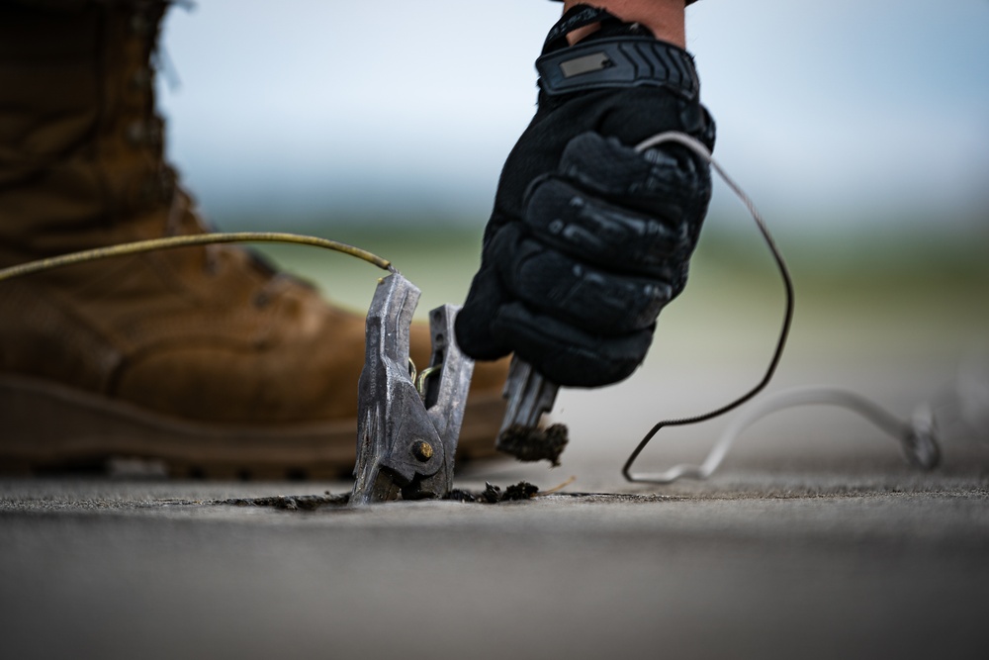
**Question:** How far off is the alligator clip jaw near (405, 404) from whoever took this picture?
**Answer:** 84.1 cm

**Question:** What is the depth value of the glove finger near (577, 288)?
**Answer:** 74.4 cm

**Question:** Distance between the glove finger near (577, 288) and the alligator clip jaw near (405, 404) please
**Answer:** 14.6 cm

